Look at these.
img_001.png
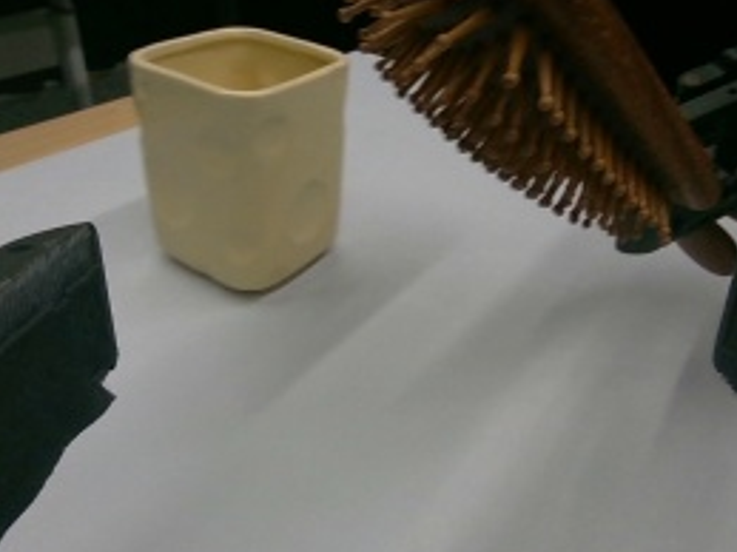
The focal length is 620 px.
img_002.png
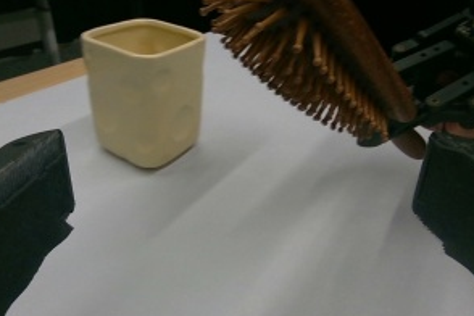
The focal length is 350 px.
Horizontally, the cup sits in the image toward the left.
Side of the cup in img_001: left.
